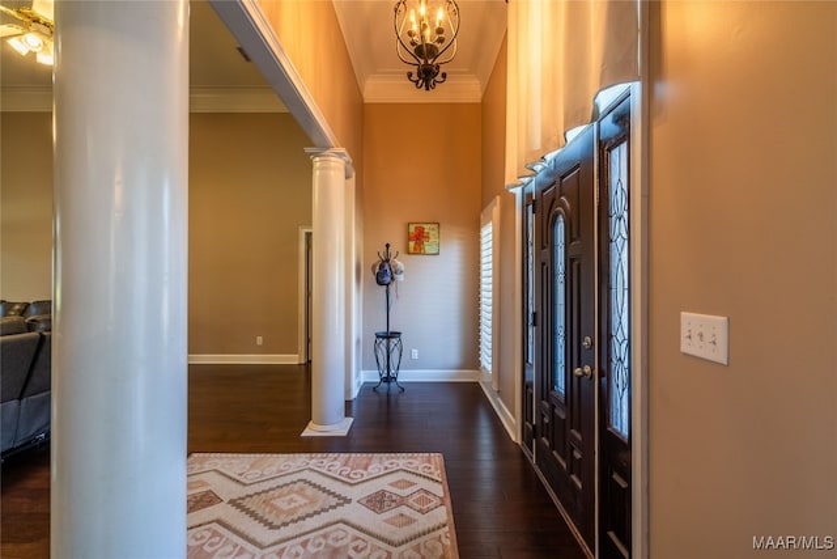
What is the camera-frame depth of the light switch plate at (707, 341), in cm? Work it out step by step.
Opposite edges: (681, 312), (727, 365)
Physical size parallel to the image plane ≈ 19.5 cm
Size in pixels = √((727 − 681)² + (365 − 312)²) = 70 px
Focal length ≈ 360 px
Distance from the camera = focal length × physical size ÷ size in pixels = 360 × 19.5 ÷ 70 = 100.3 cm
